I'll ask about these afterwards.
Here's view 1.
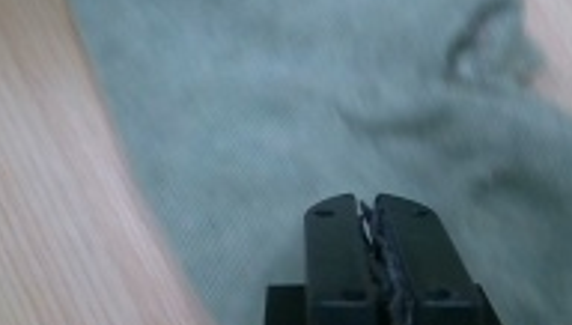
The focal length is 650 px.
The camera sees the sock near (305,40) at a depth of 13.5cm.
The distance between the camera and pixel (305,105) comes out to 12.9cm.
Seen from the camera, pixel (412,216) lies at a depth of 8.1cm.
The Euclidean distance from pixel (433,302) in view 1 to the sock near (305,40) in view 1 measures 8.4cm.
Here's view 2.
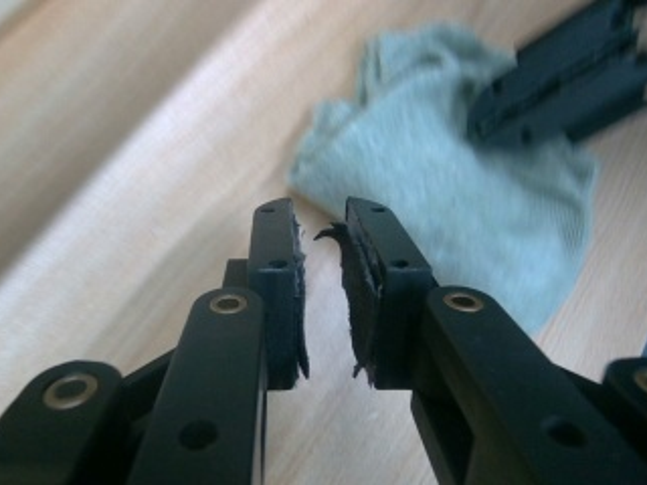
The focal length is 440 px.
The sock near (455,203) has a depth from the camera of 10.9cm.
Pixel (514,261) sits 11.1cm from the camera.
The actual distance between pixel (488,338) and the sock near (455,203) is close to 5.1cm.
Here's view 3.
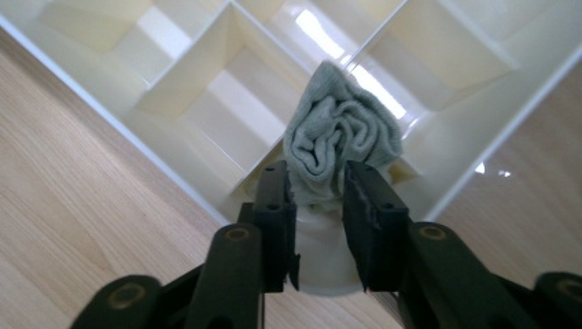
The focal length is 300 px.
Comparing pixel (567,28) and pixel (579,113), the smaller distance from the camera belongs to pixel (567,28).
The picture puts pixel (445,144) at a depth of 13.8cm.
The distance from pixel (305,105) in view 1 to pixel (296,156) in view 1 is 1.0cm.
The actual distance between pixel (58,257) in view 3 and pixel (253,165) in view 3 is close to 13.2cm.
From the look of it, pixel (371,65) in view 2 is 13.8cm from the camera.
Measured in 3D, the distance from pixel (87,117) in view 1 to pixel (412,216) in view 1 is 9.4cm.
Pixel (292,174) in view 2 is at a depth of 12.7cm.
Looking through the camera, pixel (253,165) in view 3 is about 17.6cm away.
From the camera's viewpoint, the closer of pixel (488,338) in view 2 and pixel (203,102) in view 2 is pixel (488,338) in view 2.
